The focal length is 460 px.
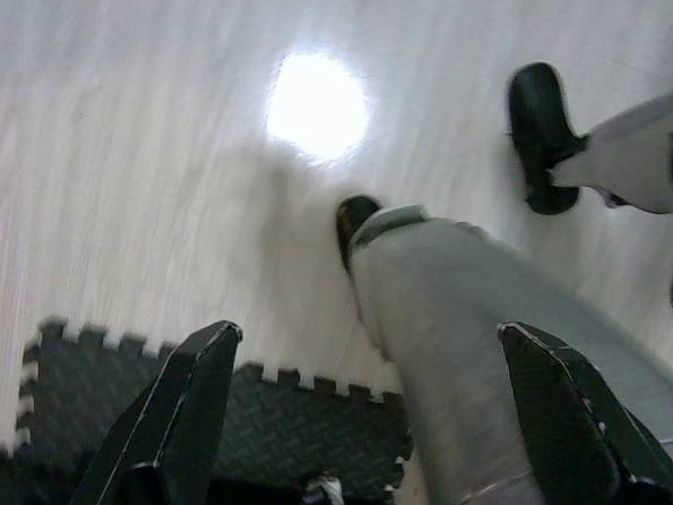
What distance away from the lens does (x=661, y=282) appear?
0.68 m

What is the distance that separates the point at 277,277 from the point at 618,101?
1.662ft

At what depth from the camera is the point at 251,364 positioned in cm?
63.9

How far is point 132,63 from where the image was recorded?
55.5cm

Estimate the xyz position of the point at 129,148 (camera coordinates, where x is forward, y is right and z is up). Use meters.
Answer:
(0.574, -0.256, 0.129)

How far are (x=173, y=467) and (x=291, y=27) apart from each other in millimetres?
574

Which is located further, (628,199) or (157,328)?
(157,328)

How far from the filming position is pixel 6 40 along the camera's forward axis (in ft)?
1.77

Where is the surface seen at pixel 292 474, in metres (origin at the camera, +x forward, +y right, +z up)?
(0.670, -0.064, -0.324)

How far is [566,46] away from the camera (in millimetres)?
585

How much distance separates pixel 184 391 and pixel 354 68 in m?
0.56

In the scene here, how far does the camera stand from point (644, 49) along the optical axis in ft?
1.94

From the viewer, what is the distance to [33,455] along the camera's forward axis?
2.072 feet

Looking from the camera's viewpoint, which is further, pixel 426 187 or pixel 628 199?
pixel 426 187

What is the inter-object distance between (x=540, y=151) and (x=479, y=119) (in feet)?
0.30

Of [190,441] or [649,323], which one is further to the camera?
[649,323]

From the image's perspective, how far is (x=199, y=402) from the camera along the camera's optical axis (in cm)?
7.8

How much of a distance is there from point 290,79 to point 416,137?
0.17m

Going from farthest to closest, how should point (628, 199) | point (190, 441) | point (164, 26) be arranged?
1. point (164, 26)
2. point (628, 199)
3. point (190, 441)

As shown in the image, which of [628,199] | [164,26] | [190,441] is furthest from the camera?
[164,26]

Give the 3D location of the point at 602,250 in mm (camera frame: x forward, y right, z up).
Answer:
(659, 382, 3)

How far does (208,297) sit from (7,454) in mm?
372

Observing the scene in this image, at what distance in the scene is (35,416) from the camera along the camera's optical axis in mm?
619
